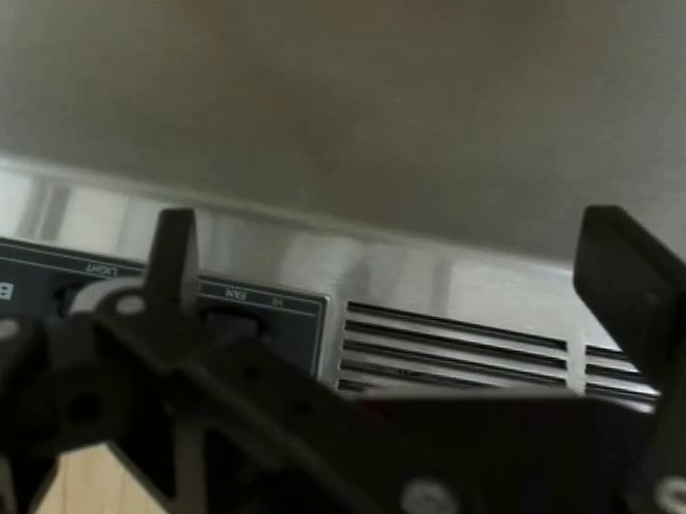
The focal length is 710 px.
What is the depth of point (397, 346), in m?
0.246
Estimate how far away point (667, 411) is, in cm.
8.3
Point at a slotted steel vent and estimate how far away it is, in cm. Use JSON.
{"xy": [407, 347], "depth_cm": 24.6}
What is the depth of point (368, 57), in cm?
18.9
